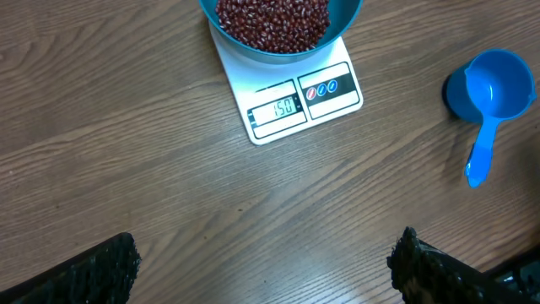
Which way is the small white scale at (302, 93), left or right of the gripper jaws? Right.
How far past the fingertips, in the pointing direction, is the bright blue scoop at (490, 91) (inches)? Around 11.9 inches.
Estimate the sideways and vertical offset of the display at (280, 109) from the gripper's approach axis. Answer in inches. Right by 0.5 inches, down by 1.1 inches.
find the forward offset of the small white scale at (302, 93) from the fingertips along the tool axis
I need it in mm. Around 266 millimetres.
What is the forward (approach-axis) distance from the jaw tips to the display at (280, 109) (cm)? Around 25.5 centimetres.
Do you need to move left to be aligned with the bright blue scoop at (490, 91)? No.
